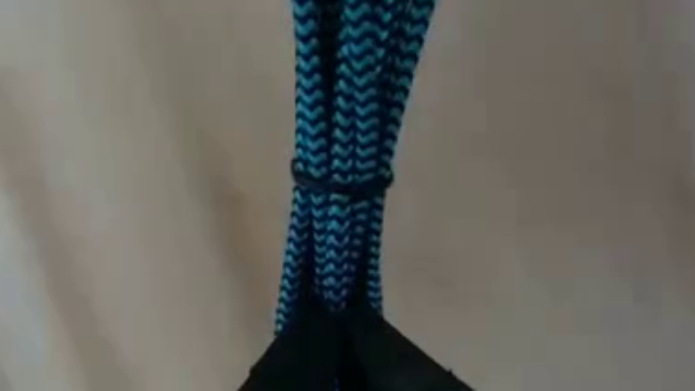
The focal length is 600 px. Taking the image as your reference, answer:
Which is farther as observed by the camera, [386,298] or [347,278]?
[386,298]

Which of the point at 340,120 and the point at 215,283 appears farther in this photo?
the point at 215,283

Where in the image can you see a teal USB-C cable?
[340,100]

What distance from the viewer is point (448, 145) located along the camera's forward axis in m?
0.170

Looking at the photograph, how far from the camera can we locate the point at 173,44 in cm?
18.4

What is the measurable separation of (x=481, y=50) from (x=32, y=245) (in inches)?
6.86

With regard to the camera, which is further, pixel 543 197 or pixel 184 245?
pixel 184 245

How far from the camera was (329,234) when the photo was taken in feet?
0.311

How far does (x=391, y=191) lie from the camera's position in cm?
17.7

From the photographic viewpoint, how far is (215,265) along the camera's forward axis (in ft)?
0.647

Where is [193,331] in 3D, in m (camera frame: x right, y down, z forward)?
(-0.055, 0.048, 0.205)

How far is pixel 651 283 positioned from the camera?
16.5cm

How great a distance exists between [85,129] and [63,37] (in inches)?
1.22

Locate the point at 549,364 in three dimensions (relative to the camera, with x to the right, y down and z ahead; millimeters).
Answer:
(58, 49, 176)

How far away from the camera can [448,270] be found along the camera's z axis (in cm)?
17.8

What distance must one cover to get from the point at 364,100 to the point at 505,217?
0.315 ft

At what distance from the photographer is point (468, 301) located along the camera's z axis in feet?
0.586

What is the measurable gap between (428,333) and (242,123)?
0.086 metres
